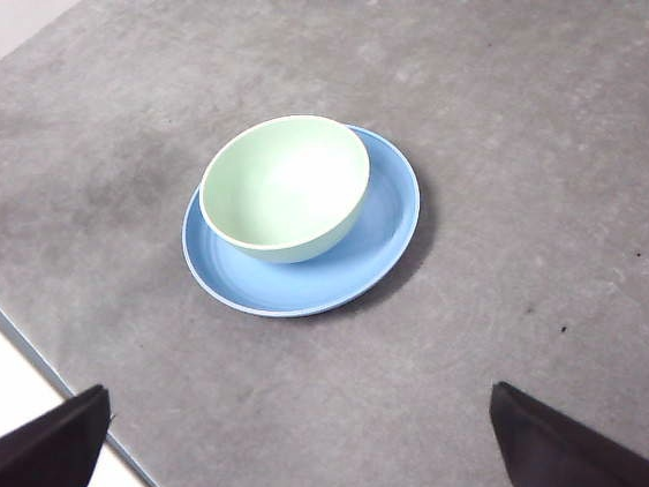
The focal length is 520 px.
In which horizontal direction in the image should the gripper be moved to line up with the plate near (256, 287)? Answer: left
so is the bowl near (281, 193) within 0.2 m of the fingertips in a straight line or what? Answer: no
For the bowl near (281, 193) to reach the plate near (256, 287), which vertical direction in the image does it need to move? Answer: down
